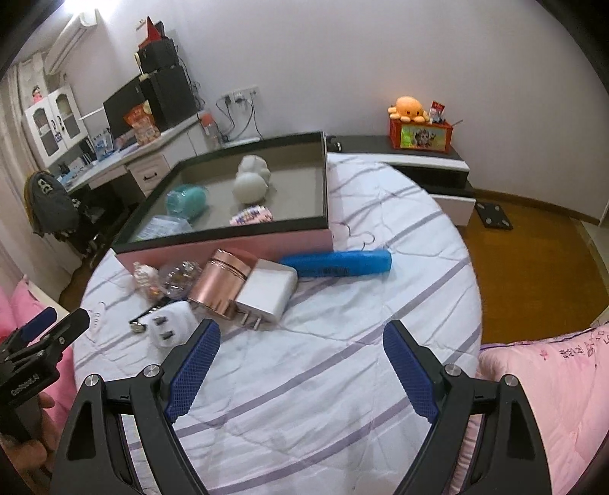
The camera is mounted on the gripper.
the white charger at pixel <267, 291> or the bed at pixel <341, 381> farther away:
The white charger
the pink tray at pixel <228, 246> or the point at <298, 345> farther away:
The pink tray at pixel <228, 246>
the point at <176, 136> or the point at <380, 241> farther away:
The point at <176, 136>
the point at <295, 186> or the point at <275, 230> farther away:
The point at <295, 186>
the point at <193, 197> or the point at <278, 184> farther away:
The point at <278, 184>
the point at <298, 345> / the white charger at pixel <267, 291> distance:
5.3 cm
